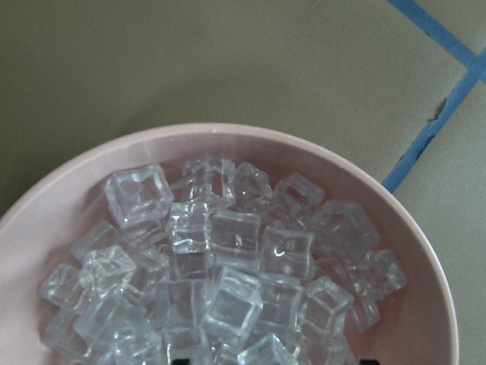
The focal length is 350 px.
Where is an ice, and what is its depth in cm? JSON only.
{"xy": [139, 194], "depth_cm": 16.6}
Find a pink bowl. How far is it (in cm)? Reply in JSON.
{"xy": [415, 332], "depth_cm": 16.3}
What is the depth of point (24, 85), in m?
0.215
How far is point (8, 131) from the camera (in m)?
0.218
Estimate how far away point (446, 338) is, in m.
0.145
